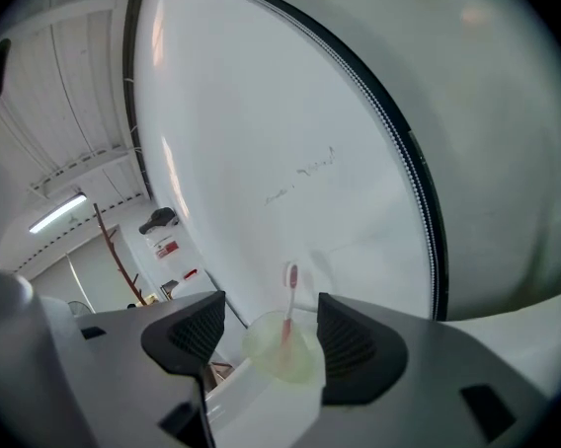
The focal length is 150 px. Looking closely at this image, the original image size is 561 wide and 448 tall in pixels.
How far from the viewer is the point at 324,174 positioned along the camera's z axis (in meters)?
0.129

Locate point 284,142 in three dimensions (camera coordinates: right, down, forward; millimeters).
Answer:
(5, -82, 139)

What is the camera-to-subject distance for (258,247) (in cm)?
27.6

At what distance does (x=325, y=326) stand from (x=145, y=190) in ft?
12.959

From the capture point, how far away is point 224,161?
0.224 meters

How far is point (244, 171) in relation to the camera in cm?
20.2

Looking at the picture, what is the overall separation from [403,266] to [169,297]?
376.4 cm

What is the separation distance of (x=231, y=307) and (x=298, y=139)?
3.703 ft

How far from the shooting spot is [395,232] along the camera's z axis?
0.108m

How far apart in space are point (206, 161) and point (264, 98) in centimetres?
19.3

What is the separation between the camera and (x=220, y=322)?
0.276 feet

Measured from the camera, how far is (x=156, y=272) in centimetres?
280.1

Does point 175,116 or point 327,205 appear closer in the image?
point 327,205

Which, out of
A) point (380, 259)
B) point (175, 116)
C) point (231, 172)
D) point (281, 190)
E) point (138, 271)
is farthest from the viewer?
point (138, 271)

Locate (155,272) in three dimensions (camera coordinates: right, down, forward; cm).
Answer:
(-292.4, 118.3, 278.7)

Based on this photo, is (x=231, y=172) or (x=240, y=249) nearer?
(x=231, y=172)

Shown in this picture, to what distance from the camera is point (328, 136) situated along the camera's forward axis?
110 mm

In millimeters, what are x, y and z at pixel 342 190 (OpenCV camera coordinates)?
(54, -29, 125)

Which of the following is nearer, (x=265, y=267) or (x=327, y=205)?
(x=327, y=205)

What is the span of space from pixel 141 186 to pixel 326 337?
3729 mm

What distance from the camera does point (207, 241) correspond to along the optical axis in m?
0.548

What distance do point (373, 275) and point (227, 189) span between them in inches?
10.07

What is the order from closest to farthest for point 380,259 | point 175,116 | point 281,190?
1. point 380,259
2. point 281,190
3. point 175,116
